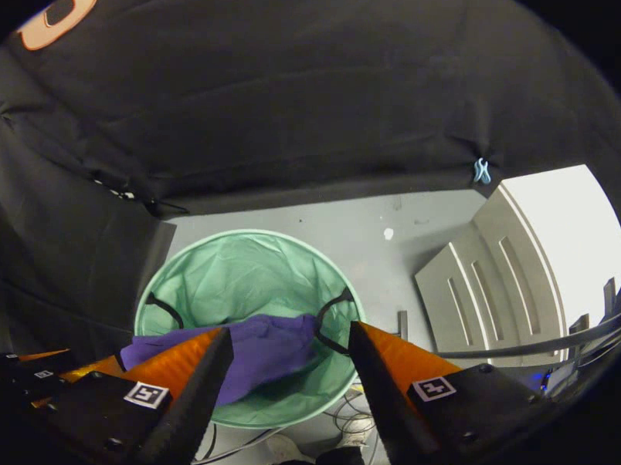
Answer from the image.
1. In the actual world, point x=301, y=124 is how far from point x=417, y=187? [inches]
It's about 29.2 in.
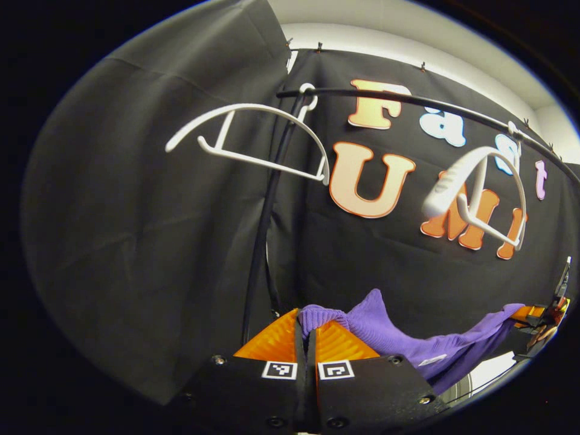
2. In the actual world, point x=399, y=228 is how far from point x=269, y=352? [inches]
It's about 27.7 in.
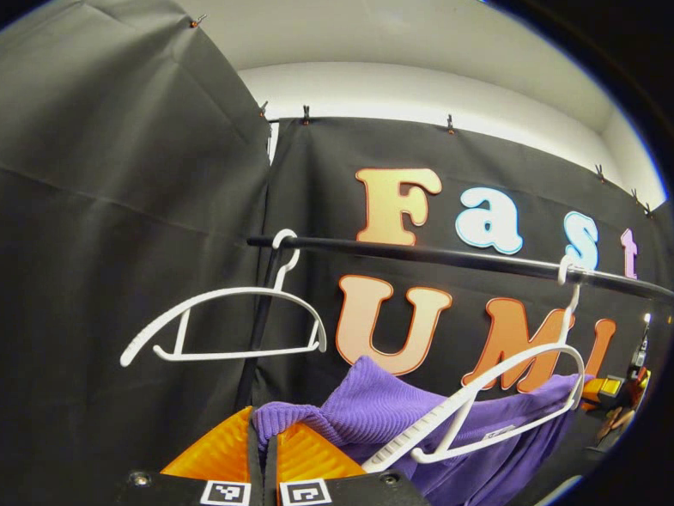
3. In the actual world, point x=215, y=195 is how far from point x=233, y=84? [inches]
It's about 16.8 in.
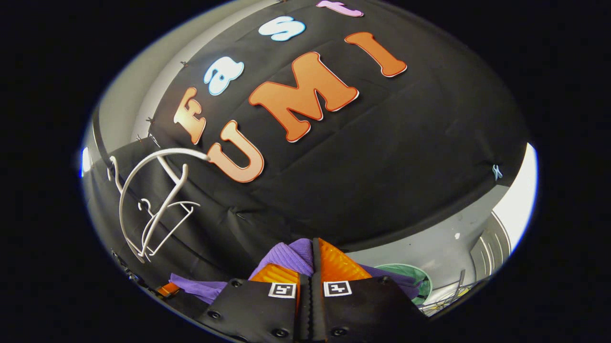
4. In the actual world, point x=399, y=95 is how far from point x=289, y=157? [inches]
It's about 23.4 in.
